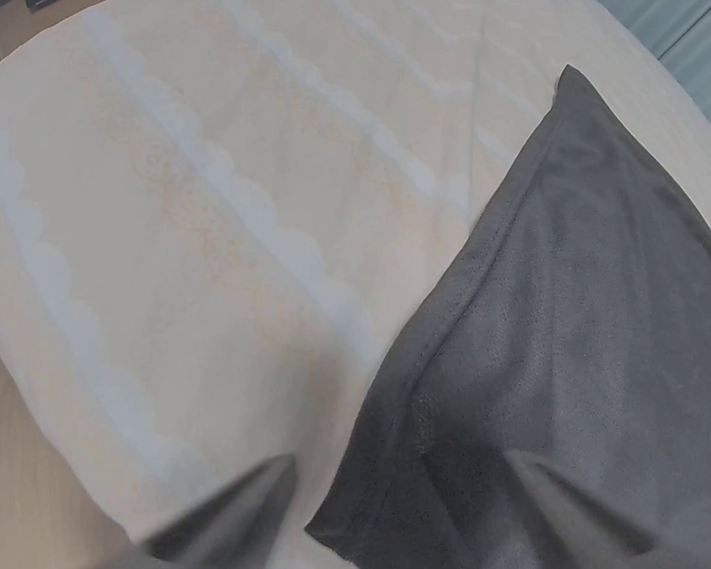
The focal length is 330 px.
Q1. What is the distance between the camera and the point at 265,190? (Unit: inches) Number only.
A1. 5.1

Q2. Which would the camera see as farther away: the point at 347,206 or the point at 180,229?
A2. point at 347,206

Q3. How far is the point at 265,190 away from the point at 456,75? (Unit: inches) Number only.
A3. 6.5

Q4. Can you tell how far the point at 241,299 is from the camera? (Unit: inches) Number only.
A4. 4.4

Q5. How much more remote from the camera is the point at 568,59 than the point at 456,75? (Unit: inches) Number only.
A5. 3.5

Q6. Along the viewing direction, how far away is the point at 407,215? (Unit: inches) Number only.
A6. 5.6

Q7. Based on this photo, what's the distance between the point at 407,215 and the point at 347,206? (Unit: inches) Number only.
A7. 1.1

